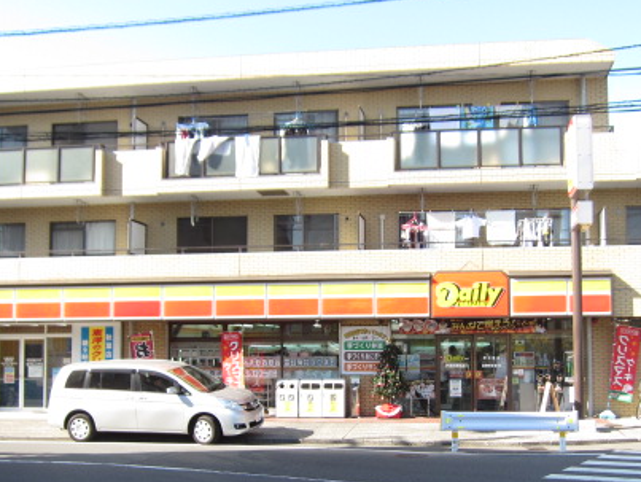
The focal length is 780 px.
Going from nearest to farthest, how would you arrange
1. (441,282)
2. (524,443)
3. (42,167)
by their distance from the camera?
(524,443), (441,282), (42,167)

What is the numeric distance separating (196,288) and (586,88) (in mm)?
11946

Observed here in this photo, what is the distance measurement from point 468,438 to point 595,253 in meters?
6.25

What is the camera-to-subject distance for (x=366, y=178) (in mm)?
21055

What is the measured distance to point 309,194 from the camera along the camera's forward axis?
72.5 ft

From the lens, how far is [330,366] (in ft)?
68.8

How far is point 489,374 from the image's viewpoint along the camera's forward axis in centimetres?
2000

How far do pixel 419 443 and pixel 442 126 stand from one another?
9.61 m

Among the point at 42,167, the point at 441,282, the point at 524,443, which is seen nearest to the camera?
the point at 524,443

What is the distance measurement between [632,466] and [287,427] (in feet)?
29.6

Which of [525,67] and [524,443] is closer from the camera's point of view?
[524,443]

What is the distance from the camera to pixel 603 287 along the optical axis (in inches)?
734

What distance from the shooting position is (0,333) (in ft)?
76.4

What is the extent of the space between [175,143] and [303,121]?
3635mm

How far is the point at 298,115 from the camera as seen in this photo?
2298cm

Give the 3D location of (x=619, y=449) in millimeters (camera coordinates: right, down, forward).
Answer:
(5806, 4037, 14516)

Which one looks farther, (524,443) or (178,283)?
(178,283)

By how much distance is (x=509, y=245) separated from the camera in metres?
20.8

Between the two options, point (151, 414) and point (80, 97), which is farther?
point (80, 97)

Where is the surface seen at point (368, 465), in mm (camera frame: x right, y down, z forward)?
(803, 3780, 12841)

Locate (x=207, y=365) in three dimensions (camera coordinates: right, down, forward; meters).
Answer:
(-3.16, 3.49, 21.83)

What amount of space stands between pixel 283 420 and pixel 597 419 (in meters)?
7.95

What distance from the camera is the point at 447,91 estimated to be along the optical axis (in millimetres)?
22140
